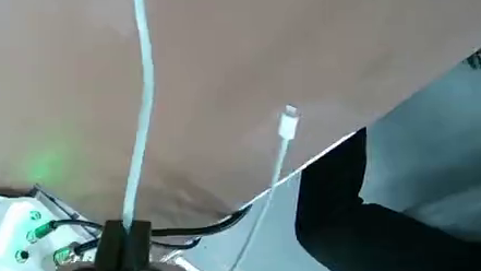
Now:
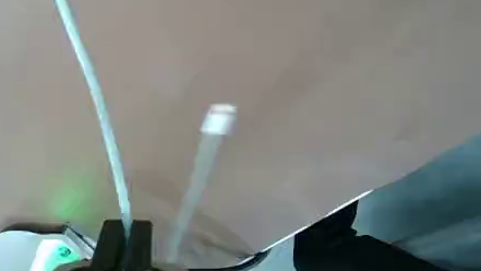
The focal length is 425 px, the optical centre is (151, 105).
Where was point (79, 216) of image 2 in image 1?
[50, 178]
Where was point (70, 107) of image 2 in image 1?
[23, 58]
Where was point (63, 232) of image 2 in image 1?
[34, 195]
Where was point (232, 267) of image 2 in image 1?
[209, 227]
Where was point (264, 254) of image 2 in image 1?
[243, 211]
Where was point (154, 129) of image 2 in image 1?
[111, 78]
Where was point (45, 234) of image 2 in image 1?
[15, 197]
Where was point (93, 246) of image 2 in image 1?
[66, 209]
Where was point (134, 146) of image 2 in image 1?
[93, 99]
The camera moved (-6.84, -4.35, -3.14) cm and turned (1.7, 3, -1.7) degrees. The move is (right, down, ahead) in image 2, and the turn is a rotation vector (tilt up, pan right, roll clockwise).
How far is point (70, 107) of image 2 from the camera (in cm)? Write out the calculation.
In image 1: (23, 58)
Lens distortion: small
Corrected for the turn = (23, 58) rotated by (-1.7, -3, 1.7) degrees = (0, 66)
Parallax in x = 0 - 70 = -70 px
Pixels from centre = 0 - 151 = -151 px
Depth = (focal length * move right - pixels from centre * move ahead) / parallax = (425 * (-6.84) - (-151) * (-3.14)) / (-70) = (-2907 - 474.14) / (-70) = -3381.14 / (-70) = 48.3 cm
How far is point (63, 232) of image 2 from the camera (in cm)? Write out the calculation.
In image 1: (34, 195)
Lens distortion: small
Corrected for the turn = (34, 195) rotated by (-1.7, -3, 1.7) degrees = (6, 206)
Parallax in x = 6 - 63 = -57 px
Pixels from centre = 6 - 151 = -145 px
Depth = (focal length * move right - pixels from centre * move ahead) / parallax = (425 * (-6.84) - (-145) * (-3.14)) / (-57) = (-2907 - 455.3) / (-57) = -3362.3 / (-57) = 59.0 cm
